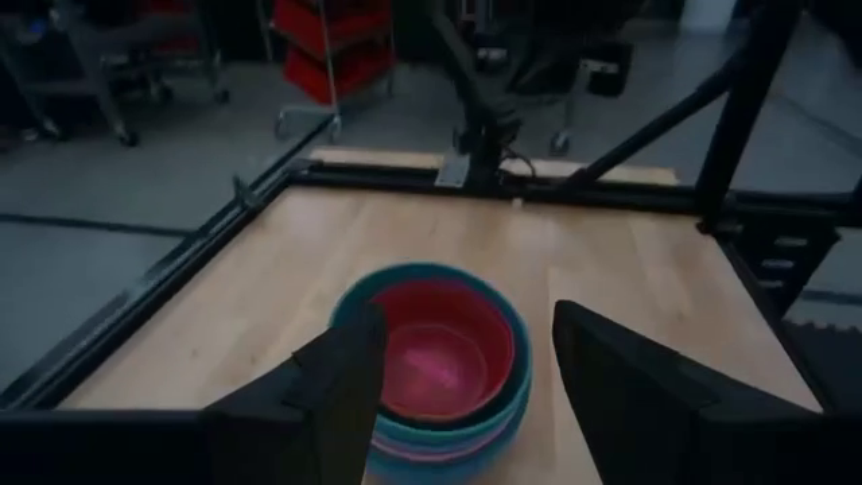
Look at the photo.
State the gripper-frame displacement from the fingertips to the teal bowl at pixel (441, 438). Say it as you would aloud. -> left: one centimetre; down: fifteen centimetres; forward: twelve centimetres
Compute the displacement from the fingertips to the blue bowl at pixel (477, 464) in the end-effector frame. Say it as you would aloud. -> right: two centimetres; down: nineteen centimetres; forward: thirteen centimetres
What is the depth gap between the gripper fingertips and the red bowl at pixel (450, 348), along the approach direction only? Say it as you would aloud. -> twenty-one centimetres
